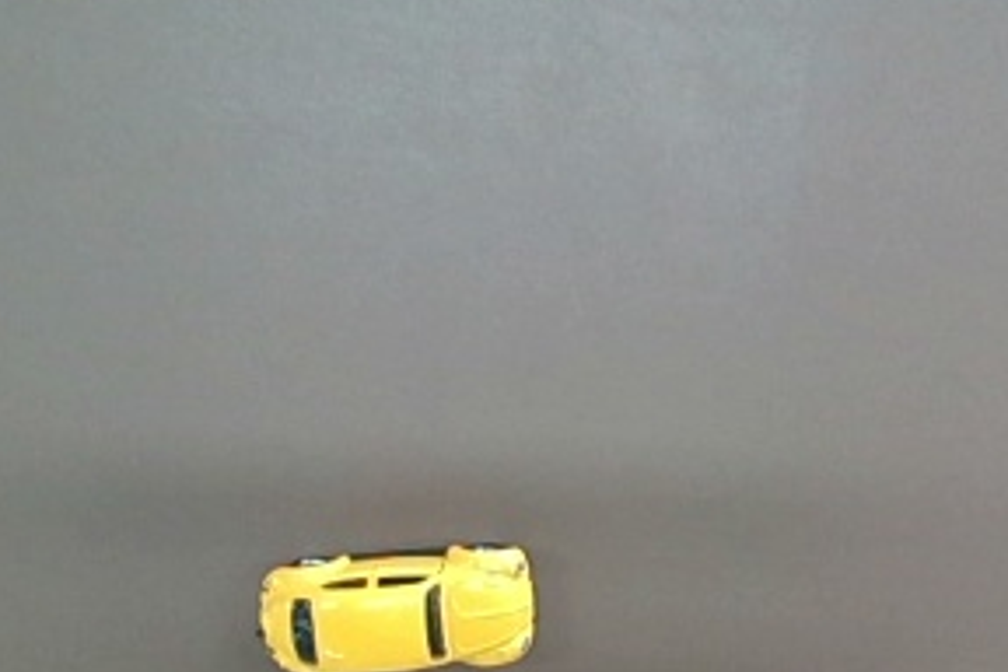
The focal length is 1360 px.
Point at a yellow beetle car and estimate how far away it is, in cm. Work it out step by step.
Pixel: (421, 607)
Opposite edges: (260, 620), (533, 601)
Size in pixels = sqrt((533 - 260)**2 + (620 - 601)**2) = 274 px
True size ~ 10.5 cm
Depth = focal length * true size / size in pixels = 1360 * 10.5 / 274 = 52.1 cm
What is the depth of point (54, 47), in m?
0.50
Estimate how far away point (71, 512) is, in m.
0.53
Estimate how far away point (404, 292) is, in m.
0.53
